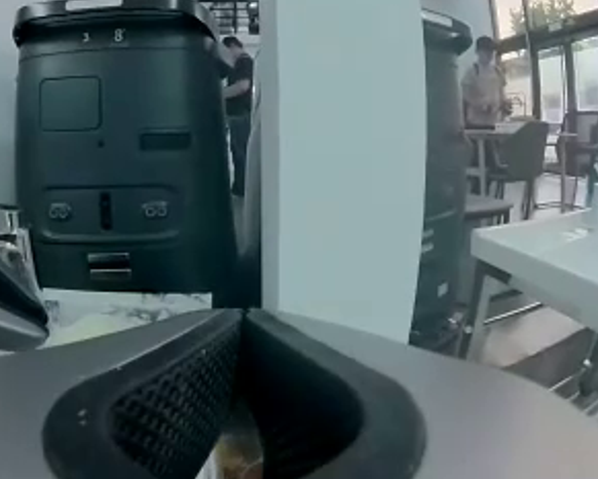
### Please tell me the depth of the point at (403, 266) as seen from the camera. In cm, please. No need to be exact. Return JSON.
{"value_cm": 47}

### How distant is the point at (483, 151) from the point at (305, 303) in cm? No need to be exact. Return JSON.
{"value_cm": 232}

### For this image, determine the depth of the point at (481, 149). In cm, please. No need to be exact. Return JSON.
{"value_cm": 217}

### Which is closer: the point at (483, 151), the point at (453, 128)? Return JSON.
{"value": "point at (453, 128)"}

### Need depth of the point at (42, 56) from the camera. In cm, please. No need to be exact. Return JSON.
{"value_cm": 48}

